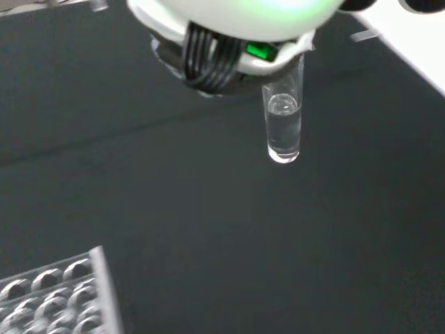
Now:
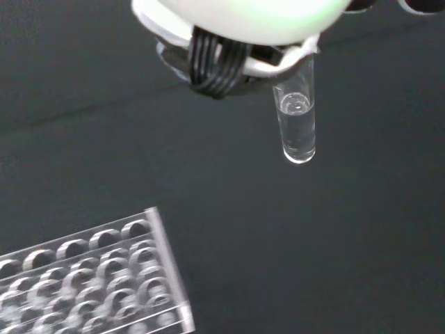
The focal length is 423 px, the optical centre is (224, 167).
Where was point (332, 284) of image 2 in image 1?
[269, 319]
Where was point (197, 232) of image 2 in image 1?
[143, 271]
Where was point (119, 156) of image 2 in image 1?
[70, 198]
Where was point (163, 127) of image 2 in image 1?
[115, 170]
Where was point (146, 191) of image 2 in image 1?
[95, 231]
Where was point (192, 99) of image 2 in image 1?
[145, 142]
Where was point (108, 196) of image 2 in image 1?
[57, 237]
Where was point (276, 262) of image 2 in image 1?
[217, 299]
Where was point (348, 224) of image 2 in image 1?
[286, 261]
